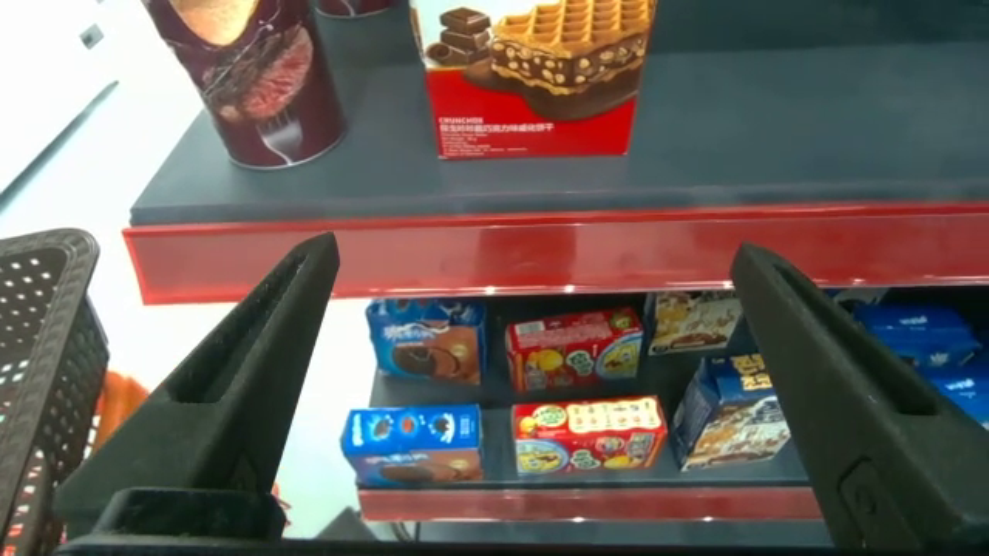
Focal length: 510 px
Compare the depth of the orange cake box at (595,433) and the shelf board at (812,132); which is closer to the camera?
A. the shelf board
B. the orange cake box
A. the shelf board
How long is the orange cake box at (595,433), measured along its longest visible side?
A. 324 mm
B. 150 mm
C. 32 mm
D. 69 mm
B. 150 mm
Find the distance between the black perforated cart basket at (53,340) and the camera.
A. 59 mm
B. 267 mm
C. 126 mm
B. 267 mm
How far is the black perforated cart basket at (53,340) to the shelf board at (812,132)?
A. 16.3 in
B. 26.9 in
A. 16.3 in
